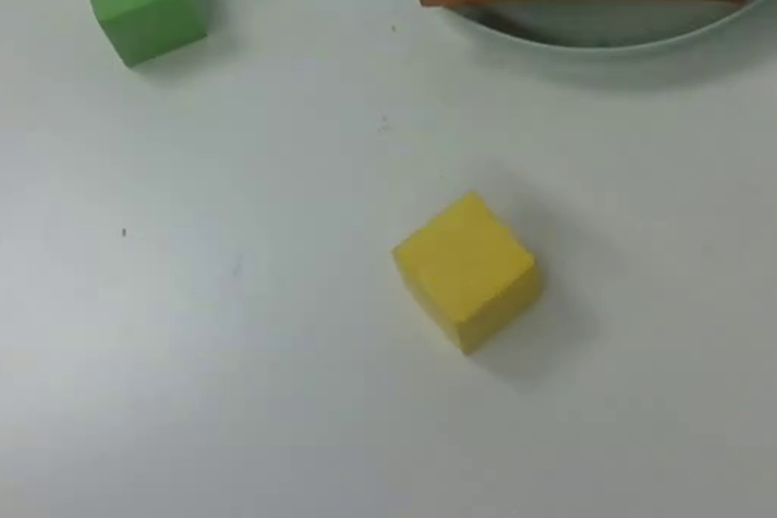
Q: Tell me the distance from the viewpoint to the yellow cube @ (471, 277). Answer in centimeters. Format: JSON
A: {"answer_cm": 45.1}
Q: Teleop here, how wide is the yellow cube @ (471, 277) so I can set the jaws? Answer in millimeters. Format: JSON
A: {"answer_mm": 38}
